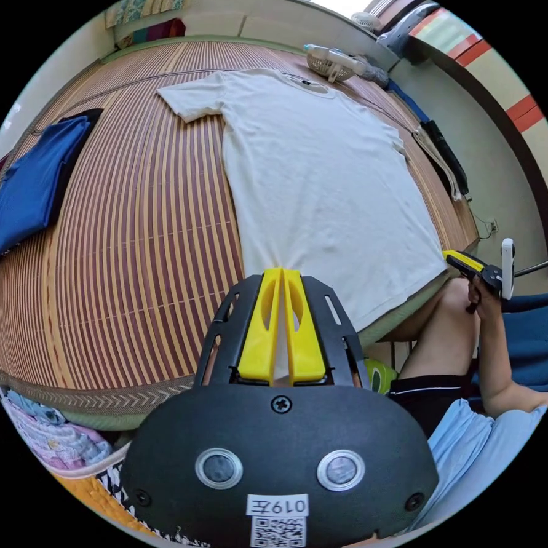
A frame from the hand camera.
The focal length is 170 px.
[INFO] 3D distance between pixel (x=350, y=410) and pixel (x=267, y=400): 1.1 inches
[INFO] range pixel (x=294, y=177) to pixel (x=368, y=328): 10.7 inches
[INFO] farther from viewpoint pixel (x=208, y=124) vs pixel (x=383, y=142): pixel (x=383, y=142)
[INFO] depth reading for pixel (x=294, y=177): 9.5 inches
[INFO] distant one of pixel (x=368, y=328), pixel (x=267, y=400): pixel (x=368, y=328)
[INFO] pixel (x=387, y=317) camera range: 11.1 inches
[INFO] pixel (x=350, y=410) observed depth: 1.7 inches
